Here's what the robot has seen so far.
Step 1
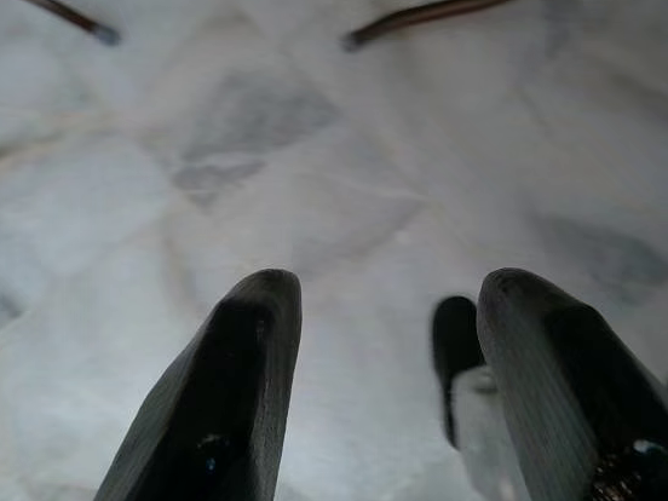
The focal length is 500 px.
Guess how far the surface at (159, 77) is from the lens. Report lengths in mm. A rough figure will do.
Approx. 799 mm.

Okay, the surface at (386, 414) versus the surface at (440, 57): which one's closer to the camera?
The surface at (386, 414).

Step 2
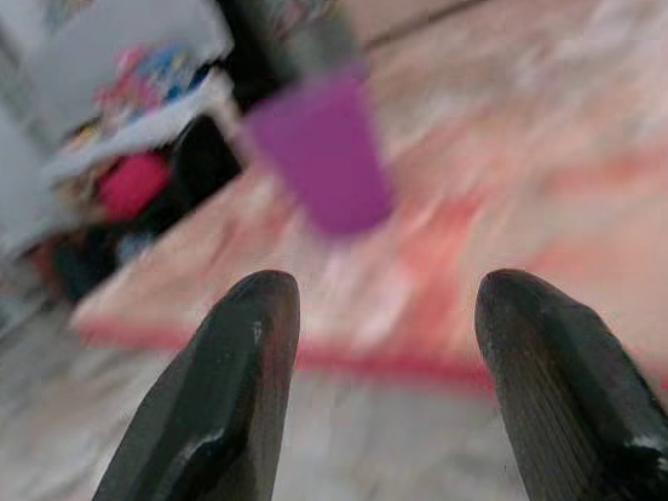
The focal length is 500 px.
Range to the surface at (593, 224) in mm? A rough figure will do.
Approx. 205 mm.

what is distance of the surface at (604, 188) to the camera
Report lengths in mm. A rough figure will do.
Approx. 224 mm.

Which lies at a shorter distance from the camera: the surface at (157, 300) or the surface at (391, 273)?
The surface at (391, 273).

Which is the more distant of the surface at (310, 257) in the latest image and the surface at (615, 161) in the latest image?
The surface at (310, 257) in the latest image.

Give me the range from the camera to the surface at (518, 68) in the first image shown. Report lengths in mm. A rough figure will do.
Approx. 773 mm.

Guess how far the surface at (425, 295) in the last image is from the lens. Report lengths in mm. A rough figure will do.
Approx. 218 mm.

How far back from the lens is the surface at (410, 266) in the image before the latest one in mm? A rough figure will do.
Approx. 681 mm.

